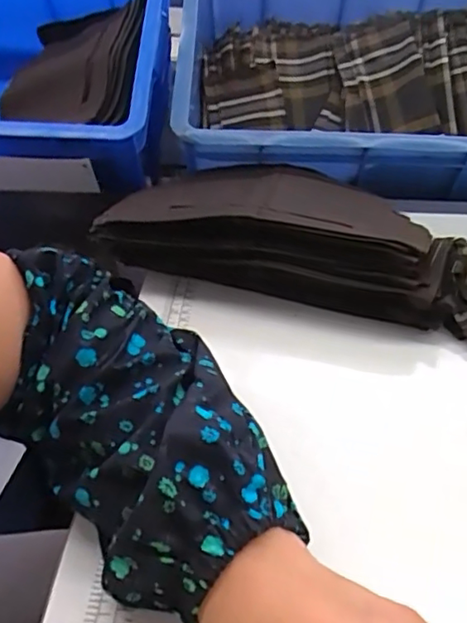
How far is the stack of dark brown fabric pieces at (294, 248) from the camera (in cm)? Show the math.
Opposite edges: (90, 231), (449, 311)
True span: about 34.6 cm
Span in the image = sqrt((449 - 90)^2 + (311 - 231)^2) = 368 px
Focal length: about 570 px
Distance = focal length * true span / span in the image = 570 * 34.6 / 368 = 53.6 cm
